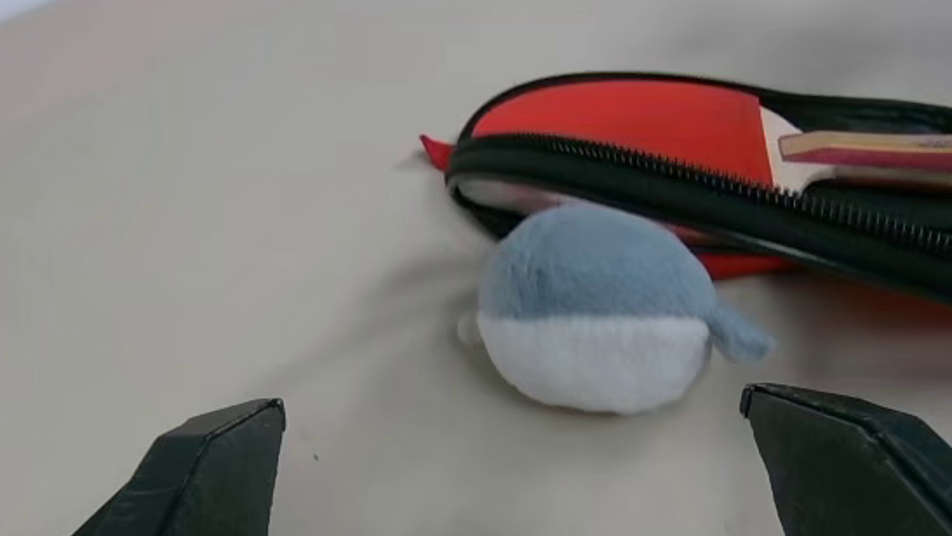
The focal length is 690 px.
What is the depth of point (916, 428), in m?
0.076
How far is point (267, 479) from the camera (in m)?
0.096
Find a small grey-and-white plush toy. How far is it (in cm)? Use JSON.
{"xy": [599, 308], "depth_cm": 18.8}
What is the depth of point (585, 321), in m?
0.189
